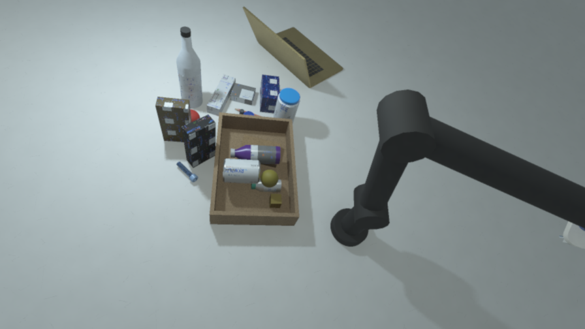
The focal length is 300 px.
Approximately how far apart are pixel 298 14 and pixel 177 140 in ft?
3.337

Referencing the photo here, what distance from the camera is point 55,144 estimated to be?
3.038 ft

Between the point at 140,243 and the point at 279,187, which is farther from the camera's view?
the point at 279,187

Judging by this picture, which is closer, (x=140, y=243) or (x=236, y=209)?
(x=140, y=243)

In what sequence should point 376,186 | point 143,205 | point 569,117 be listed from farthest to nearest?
point 569,117
point 143,205
point 376,186

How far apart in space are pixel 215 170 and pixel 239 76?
0.521m

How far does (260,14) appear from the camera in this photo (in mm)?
1522

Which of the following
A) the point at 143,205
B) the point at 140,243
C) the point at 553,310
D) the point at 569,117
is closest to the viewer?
the point at 140,243

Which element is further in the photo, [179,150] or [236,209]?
[179,150]

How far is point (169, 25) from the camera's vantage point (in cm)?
133.0

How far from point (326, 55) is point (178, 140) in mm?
823

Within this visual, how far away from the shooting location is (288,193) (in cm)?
100.3

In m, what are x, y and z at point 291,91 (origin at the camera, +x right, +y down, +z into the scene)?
(-0.003, -0.261, 1.056)

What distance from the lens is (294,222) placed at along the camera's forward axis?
92.7 centimetres

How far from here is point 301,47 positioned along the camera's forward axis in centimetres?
142.8

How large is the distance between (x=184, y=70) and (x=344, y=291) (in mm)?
849

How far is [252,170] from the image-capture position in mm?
903

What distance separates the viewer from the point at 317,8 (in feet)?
5.482

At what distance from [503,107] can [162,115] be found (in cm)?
162.1

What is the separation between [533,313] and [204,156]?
1184 millimetres

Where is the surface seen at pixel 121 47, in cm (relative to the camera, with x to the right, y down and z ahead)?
(-69.0, -46.9, 119.8)

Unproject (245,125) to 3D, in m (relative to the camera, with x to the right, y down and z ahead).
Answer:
(-0.170, -0.142, 1.085)

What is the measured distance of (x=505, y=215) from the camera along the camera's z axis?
115.7 cm
